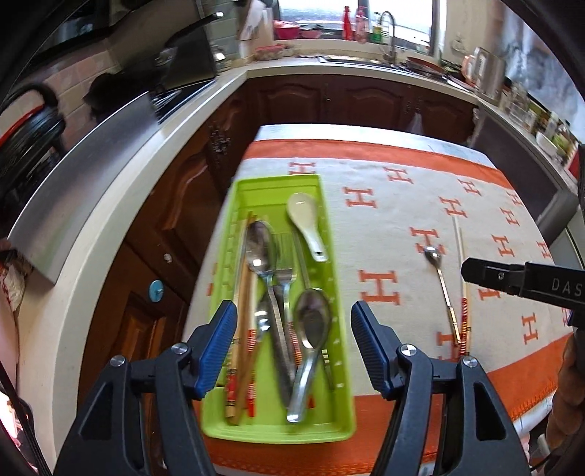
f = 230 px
Comparing how far the spot at (x=169, y=354) and the cloth at (x=384, y=204) are from the camera, the nearer is the spot at (x=169, y=354).
Of the green tray at (x=331, y=256) and the white ceramic spoon at (x=305, y=219), the shallower in depth is the green tray.
From the viewpoint of this photo, the small spoon at (x=441, y=282) is 24 cm away.
Taking depth into account, the big steel spoon at (x=261, y=249) and the cloth at (x=384, y=204) are 20 cm apart.
